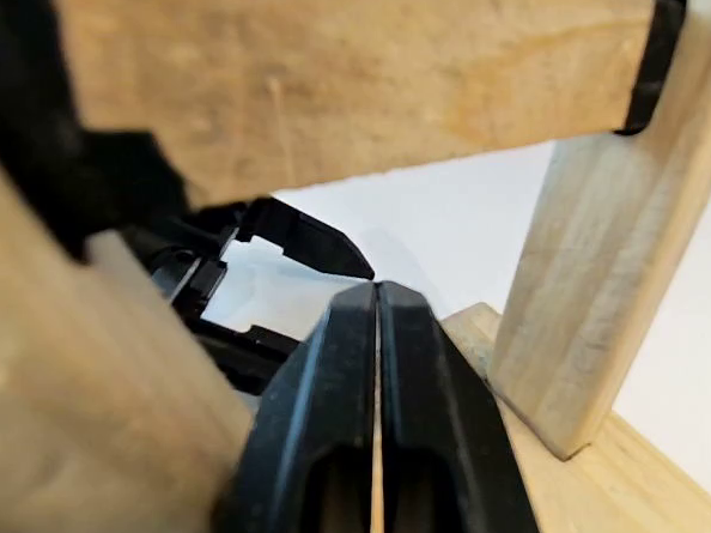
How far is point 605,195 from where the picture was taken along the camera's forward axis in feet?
0.290

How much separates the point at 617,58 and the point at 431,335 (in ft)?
0.209

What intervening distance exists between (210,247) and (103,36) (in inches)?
5.01

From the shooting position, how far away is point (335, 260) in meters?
0.215

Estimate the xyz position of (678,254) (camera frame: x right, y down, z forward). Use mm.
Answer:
(76, -3, 83)

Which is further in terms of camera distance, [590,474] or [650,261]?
[590,474]

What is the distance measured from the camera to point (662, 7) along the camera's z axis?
0.218 ft

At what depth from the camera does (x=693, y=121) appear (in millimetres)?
70

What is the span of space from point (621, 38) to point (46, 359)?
102 mm

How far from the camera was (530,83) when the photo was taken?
2.55 inches

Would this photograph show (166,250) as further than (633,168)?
Yes

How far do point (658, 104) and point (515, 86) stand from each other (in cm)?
3.7

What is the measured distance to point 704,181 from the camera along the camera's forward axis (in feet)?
0.241

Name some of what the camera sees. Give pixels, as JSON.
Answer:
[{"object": "wooden crossbar", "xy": [338, 82]}]

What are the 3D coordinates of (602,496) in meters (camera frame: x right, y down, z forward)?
(0.081, 0.076, 0.114)

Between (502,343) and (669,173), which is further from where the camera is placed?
(502,343)

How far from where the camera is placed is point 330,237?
0.688 feet

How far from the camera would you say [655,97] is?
0.241 feet
